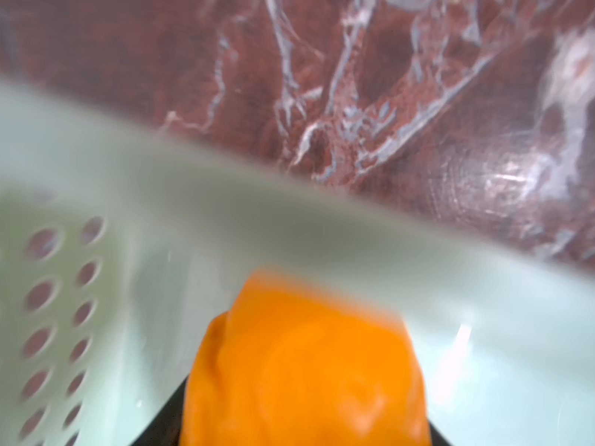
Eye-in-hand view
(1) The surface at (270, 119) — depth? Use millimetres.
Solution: 92 millimetres, roughly.
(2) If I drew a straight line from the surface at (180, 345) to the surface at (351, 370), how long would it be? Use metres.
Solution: Roughly 0.082 metres.
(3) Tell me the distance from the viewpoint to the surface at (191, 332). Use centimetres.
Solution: 10.7 centimetres.
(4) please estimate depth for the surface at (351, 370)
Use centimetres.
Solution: 6.1 centimetres.
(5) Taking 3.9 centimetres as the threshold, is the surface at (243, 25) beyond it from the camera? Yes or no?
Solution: Yes
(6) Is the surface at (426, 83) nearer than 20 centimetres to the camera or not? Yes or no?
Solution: Yes
